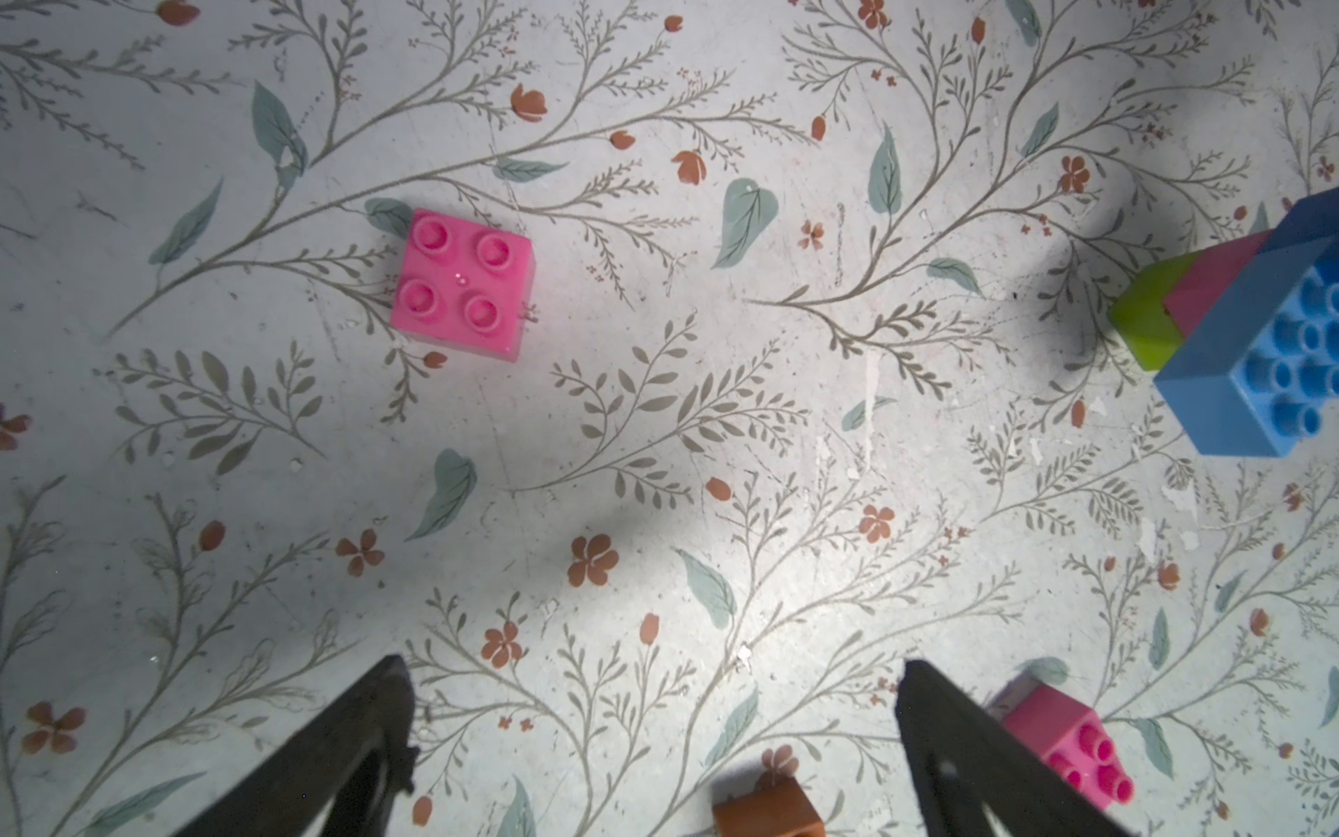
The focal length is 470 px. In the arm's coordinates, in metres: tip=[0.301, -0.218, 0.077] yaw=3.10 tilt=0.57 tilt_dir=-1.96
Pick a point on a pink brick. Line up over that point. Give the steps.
Pink brick: pixel (467, 271)
Where the gripper would land: (630, 595)
Error right in the image ≈ -0.048 m
Error up in the image ≈ 0.091 m
Image right, in the arm's axes = (cos(yaw), sin(yaw)) = (cos(3.10), sin(3.10)) = (-0.999, 0.042)
Image up, in the arm's axes = (-sin(yaw), cos(yaw)) = (-0.042, -0.999)
Move = error right × image right + error up × image up = -0.048 × (-0.999, 0.042) + 0.091 × (-0.042, -0.999) = (0.044, -0.093) m
New position = tip + move = (0.301, -0.218) + (0.044, -0.093) = (0.345, -0.311) m
Distance to move = √(0.044² + (-0.093)²) = 0.103 m
Lined up before the move (within 0.02 m)? 0.103 ≥ 0.02, so no
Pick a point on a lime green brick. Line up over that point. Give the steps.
Lime green brick: pixel (1141, 321)
Where the gripper would land: (630, 595)
Error right in the image ≈ 0.206 m
Error up in the image ≈ 0.093 m
Image right, in the arm's axes = (cos(yaw), sin(yaw)) = (cos(3.10), sin(3.10)) = (-0.999, 0.042)
Image up, in the arm's axes = (-sin(yaw), cos(yaw)) = (-0.042, -0.999)
Move = error right × image right + error up × image up = 0.206 × (-0.999, 0.042) + 0.093 × (-0.042, -0.999) = (-0.210, -0.084) m
New position = tip + move = (0.301, -0.218) + (-0.210, -0.084) = (0.091, -0.302) m
Distance to move = √((-0.210)² + (-0.084)²) = 0.226 m
Lined up before the move (within 0.02 m)? 0.226 ≥ 0.02, so no
